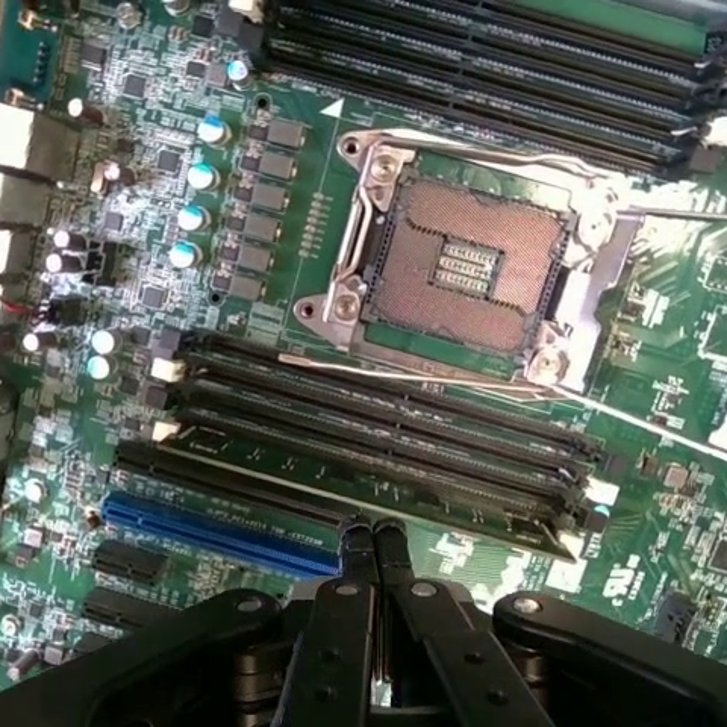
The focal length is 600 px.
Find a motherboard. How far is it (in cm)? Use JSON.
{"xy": [694, 499], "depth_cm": 20.6}
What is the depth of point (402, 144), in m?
0.190
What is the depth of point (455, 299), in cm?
19.9
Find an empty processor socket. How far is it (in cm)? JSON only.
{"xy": [464, 259], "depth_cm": 19.7}
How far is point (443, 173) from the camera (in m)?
0.194
